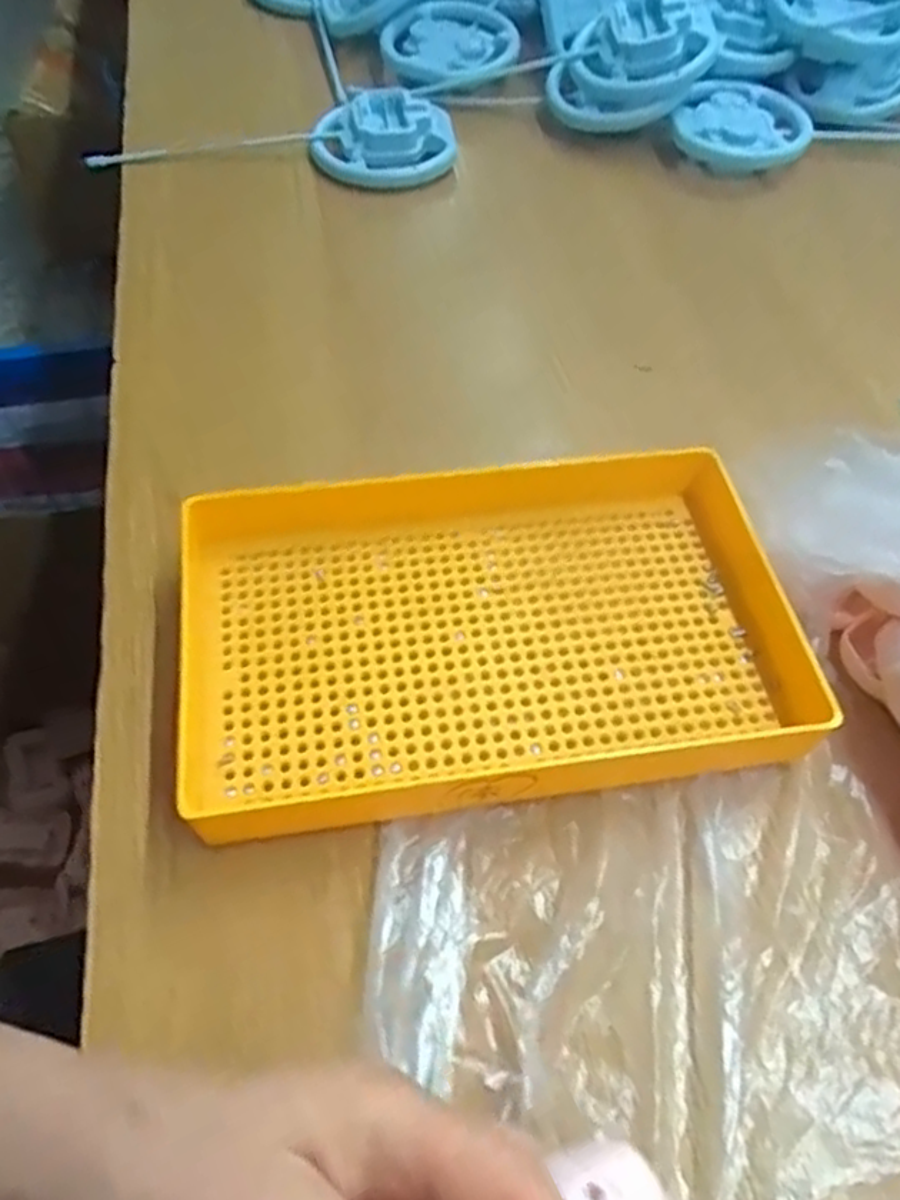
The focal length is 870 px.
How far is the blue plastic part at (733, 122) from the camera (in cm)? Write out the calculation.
Edge pixels: (671, 129), (813, 130)
Real size: about 10.4 cm
Size in the image = sqrt((813 - 671)^2 + (130 - 129)^2) = 142 px
Distance from the camera = focal length * real size / size in the image = 870 * 10.4 / 142 = 63.7 cm
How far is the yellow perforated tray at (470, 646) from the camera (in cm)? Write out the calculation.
Edge pixels: (174, 769), (827, 679)
Real size: about 27.4 cm
Size in the image = sqrt((827 - 174)^2 + (769 - 679)^2) = 659 px
Distance from the camera = focal length * real size / size in the image = 870 * 27.4 / 659 = 36.2 cm
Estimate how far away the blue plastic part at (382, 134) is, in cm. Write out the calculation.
Edge pixels: (307, 147), (457, 147)
Real size: about 10.3 cm
Size in the image = 457 - 307 = 150 px
Distance from the camera = focal length * real size / size in the image = 870 * 10.3 / 150 = 59.7 cm
